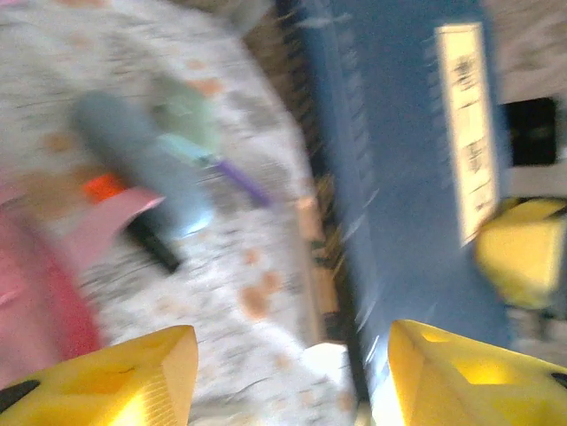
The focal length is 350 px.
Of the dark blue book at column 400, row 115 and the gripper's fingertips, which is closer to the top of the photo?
the dark blue book at column 400, row 115
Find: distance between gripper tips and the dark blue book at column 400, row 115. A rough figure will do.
8cm
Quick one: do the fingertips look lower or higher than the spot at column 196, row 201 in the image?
lower
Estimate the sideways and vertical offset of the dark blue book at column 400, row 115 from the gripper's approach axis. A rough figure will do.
right: 4cm, up: 5cm
